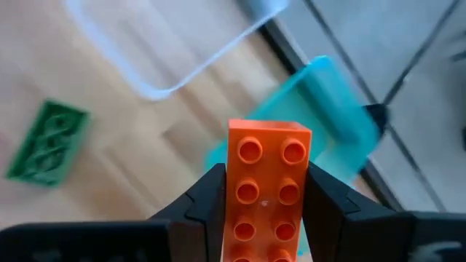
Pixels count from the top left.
The green block seen at (46,155) — how long is it? Answer in a sentence.
Along its longest axis, the green block seen at (46,155) measures 2.5 in.
Please compare the green block seen at (46,155) and the red-orange block seen at (269,145) and say which is nearer to the camera. Answer in a sentence.
Of the green block seen at (46,155) and the red-orange block seen at (269,145), the lower depth value goes to the red-orange block.
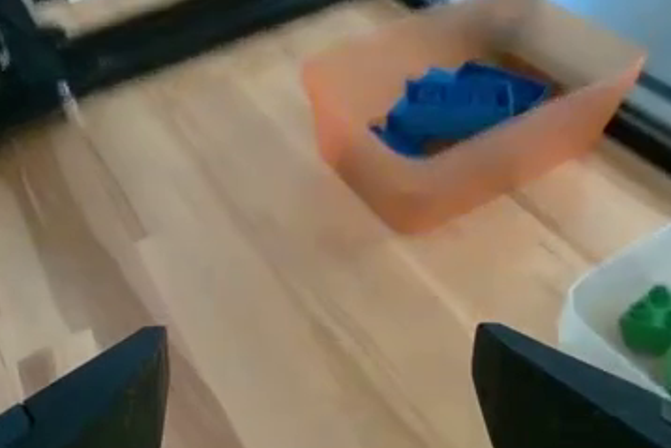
The orange bin seen at (503,29) — how long is it? Answer in a sentence.
Along its longest axis, the orange bin seen at (503,29) measures 7.9 in.
